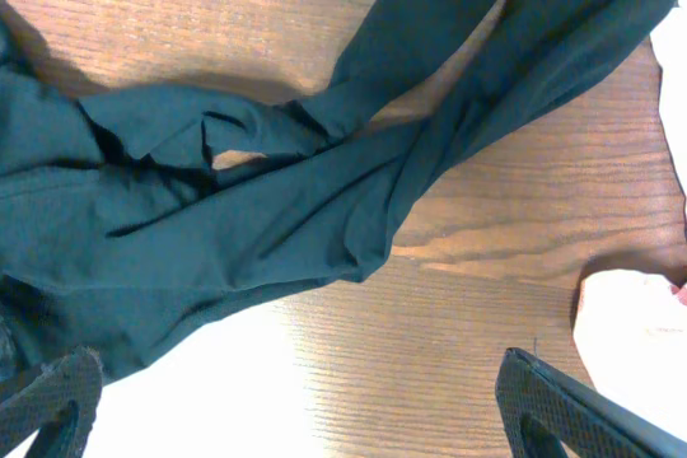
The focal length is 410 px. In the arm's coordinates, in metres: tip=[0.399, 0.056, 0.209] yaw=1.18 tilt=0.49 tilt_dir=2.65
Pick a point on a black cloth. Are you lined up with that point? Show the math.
Black cloth: at (138, 242)
Going straight down, the gripper lands at: (285, 289)
Offset right in the image ≈ -0.102 m
Offset up in the image ≈ 0.034 m
Image right, in the arm's axes = (cos(yaw), sin(yaw)) = (cos(1.18), sin(1.18)) = (0.381, 0.925)
Image up, in the arm's axes = (-sin(yaw), cos(yaw)) = (-0.925, 0.381)
Move = offset right × image right + offset up × image up = -0.102 × (0.381, 0.925) + 0.034 × (-0.925, 0.381) = (-0.070, -0.081) m
New position = tip + move = (0.399, 0.056) + (-0.070, -0.081) = (0.329, -0.025) m
Length of the move = √((-0.070)² + (-0.081)²) = 0.107 m
Lined up (within 0.02 m)? 0.107 ≥ 0.02, so no
